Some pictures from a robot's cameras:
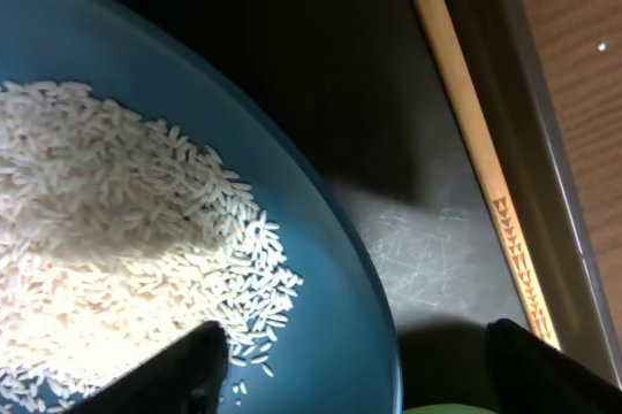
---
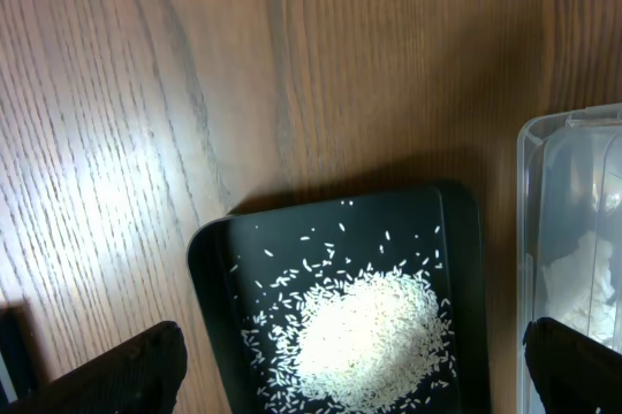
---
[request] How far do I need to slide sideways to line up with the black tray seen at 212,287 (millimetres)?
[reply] Left: 97 millimetres.
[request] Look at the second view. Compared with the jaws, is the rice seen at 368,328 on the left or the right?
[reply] Right.
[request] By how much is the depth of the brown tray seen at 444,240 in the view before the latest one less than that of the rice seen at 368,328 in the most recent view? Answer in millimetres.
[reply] 166 millimetres.
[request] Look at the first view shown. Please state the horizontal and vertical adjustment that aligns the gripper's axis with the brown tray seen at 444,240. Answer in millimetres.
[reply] Right: 32 millimetres / up: 4 millimetres.
